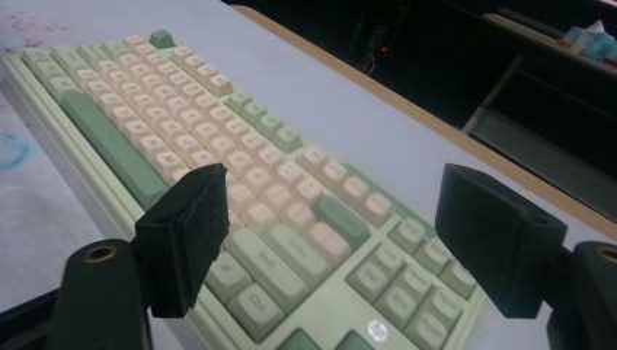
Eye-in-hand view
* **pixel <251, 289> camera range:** 0.149 m.
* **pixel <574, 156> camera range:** 1.304 m.
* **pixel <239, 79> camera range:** 0.359 m.
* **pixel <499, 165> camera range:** 0.394 m.
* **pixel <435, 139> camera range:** 0.385 m.
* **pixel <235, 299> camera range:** 0.145 m.
